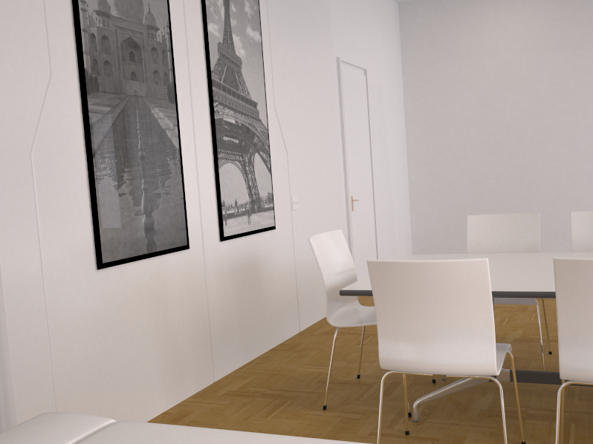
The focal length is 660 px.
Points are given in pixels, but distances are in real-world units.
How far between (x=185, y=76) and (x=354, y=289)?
179cm

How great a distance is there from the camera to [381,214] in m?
7.93

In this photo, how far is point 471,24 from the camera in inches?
335

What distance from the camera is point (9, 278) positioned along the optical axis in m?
2.83

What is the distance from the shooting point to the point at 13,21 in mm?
2900

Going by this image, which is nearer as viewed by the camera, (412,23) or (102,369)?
(102,369)

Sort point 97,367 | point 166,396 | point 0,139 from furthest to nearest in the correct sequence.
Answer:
point 166,396 > point 97,367 > point 0,139

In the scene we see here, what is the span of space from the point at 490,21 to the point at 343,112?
2945 mm

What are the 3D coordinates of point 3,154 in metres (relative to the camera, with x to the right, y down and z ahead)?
(-1.23, -0.29, 2.83)

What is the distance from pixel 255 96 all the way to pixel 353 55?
2.76 m

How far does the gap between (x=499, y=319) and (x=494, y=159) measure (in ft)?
12.4

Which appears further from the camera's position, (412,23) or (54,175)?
(412,23)

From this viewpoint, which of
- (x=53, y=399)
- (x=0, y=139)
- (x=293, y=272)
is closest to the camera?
(x=0, y=139)

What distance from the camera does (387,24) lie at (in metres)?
8.41

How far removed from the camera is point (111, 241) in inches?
133

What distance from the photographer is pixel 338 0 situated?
22.5ft

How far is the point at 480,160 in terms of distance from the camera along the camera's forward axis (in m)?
8.61

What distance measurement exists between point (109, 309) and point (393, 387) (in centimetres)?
167

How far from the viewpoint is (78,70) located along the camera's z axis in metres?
3.24

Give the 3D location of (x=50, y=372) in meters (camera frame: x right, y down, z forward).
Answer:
(-1.10, 0.68, 3.01)

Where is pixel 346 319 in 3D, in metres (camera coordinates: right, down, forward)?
(0.28, 0.54, 3.63)

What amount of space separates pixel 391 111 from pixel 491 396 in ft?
17.8

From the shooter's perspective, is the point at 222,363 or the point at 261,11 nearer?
the point at 222,363
